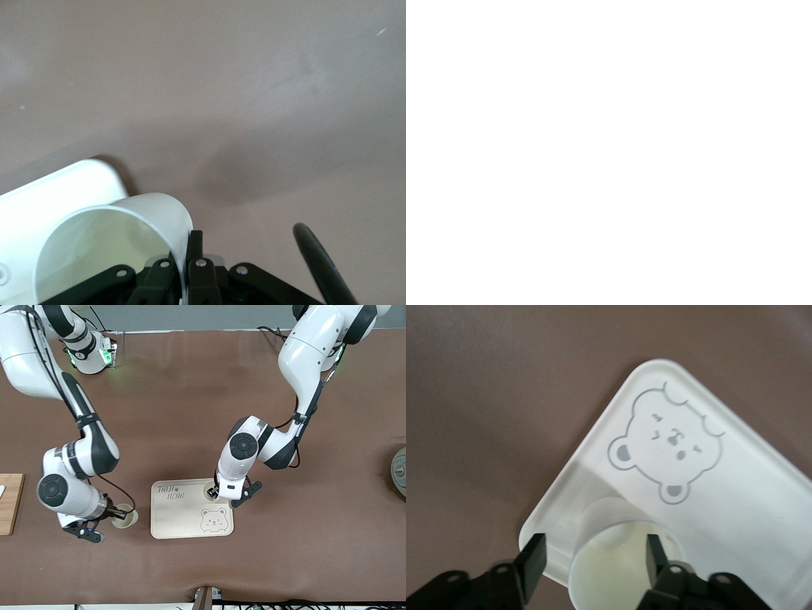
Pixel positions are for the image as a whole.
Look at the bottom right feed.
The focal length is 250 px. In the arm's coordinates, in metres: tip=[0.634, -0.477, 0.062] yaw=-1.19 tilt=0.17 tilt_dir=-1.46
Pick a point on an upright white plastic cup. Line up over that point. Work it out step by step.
Upright white plastic cup: pixel (624, 562)
Spot straight below the gripper: (588, 516)
Gap right in the picture ≈ 0.030 m
Gap up in the picture ≈ -0.037 m
Picture right, in the arm's axes = (cos(yaw), sin(yaw)) = (cos(-1.19), sin(-1.19)) = (0.372, -0.928)
Picture up, in the arm's axes = (-sin(yaw), cos(yaw)) = (0.928, 0.372)
Move = gap right * picture right + gap up * picture up = 0.030 * (0.372, -0.928) + (-0.037) * (0.928, 0.372) = (-0.023, -0.042) m
Target = tip + move = (0.634, -0.477) + (-0.023, -0.042) = (0.611, -0.519) m
Distance to move = sqrt((-0.023)^2 + (-0.042)^2) = 0.048 m
Lined up before moving (within 0.02 m)? 0.048 >= 0.02, so no
